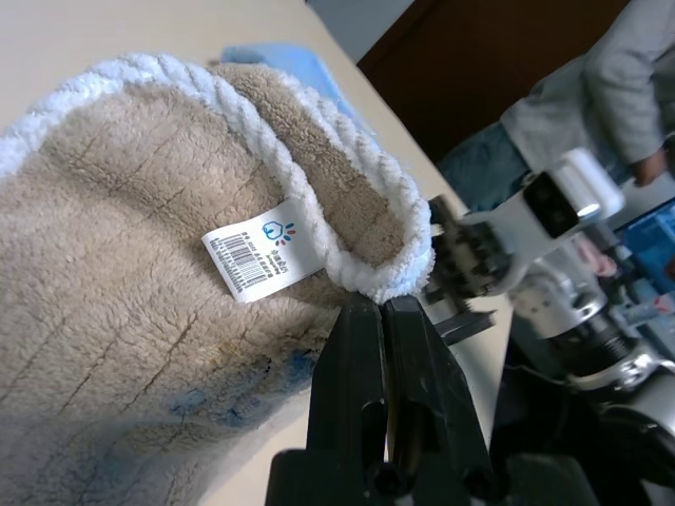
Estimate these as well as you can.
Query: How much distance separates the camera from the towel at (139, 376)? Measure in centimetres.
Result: It's roughly 16.0 cm from the lens.
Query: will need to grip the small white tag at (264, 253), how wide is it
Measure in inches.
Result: roughly 1.6 in
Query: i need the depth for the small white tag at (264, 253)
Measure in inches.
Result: Its depth is about 7.0 in.
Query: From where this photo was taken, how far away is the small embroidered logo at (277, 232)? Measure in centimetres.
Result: Its depth is about 17.7 cm.
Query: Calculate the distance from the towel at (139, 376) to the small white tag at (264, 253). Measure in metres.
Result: Best guess: 0.068 m.
